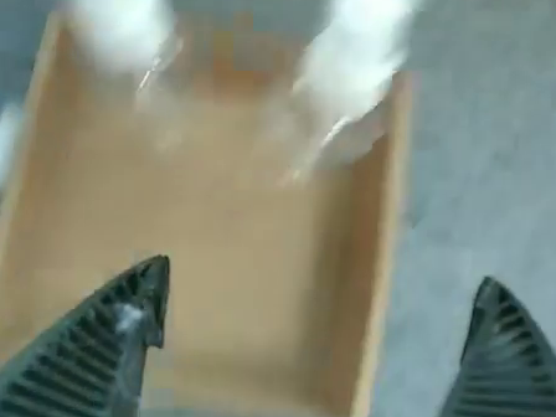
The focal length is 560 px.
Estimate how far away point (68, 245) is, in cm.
25.2
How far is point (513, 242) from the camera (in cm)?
26.4
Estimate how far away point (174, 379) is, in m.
0.25
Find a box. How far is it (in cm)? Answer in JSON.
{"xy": [281, 263], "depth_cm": 25.6}
